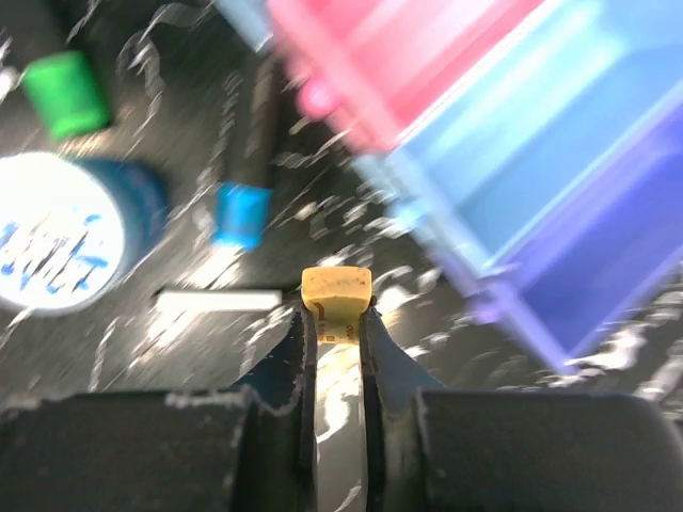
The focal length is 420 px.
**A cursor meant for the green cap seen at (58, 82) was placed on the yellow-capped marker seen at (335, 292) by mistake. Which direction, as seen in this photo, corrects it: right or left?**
Left.

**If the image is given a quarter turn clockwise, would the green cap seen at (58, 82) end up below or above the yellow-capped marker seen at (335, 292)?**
Above.

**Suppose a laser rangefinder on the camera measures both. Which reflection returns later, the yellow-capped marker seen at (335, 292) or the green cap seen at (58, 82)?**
The green cap.

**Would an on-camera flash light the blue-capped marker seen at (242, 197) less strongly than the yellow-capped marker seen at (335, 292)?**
Yes.

